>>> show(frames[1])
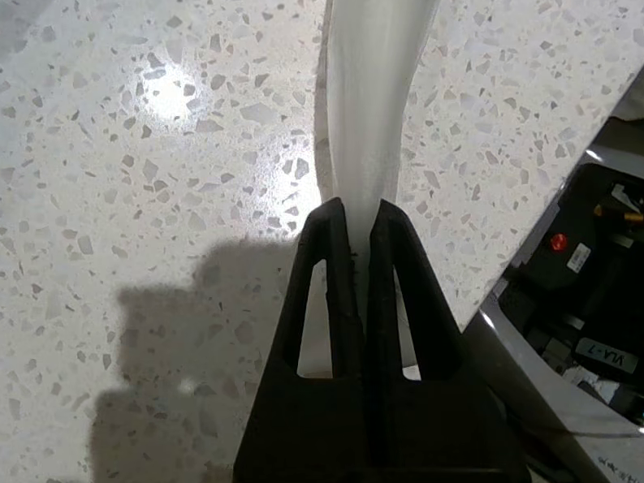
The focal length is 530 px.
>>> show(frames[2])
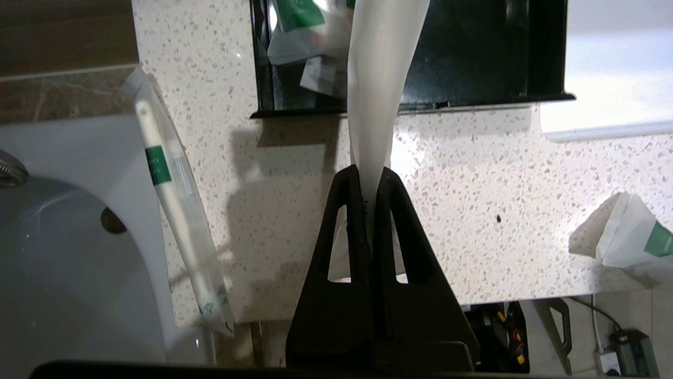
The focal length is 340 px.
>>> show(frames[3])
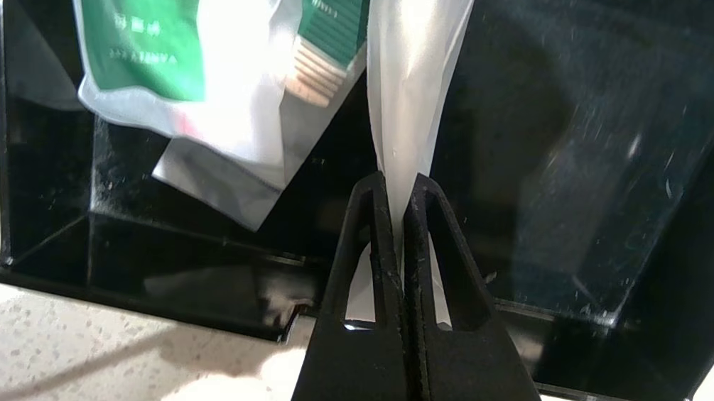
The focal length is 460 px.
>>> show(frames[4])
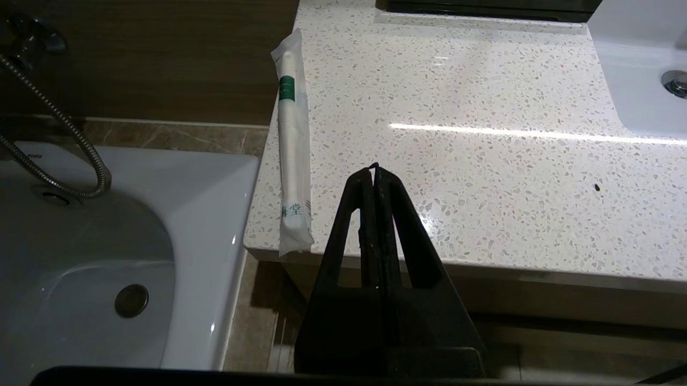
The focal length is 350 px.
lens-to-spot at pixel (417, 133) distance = 31.1 cm
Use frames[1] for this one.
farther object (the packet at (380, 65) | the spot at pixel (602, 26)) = the spot at pixel (602, 26)
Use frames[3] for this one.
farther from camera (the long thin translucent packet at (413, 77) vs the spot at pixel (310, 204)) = the spot at pixel (310, 204)
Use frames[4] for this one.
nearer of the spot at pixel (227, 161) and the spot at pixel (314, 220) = the spot at pixel (314, 220)
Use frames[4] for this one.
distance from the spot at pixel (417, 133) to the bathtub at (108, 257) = 85.7 cm
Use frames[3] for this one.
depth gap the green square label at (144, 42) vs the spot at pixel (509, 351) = 3.3 cm
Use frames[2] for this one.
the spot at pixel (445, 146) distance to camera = 27.8 cm
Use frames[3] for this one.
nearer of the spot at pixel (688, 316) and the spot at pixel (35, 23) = the spot at pixel (35, 23)
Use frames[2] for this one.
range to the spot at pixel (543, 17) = 23.9 cm
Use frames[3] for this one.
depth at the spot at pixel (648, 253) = 16.2 cm
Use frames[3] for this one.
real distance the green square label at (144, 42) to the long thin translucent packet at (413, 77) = 6.7 cm
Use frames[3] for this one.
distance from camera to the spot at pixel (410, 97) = 12.2 cm
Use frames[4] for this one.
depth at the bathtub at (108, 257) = 84.5 cm
